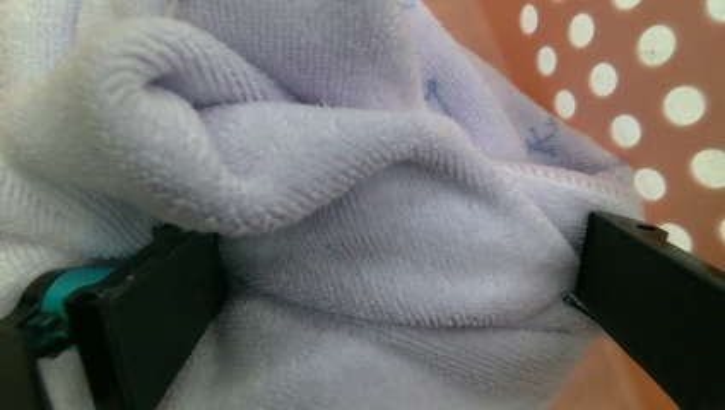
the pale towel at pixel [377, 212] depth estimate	7.2 cm.
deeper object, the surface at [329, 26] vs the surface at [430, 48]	The surface at [430, 48].
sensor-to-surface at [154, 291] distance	6.2 cm.
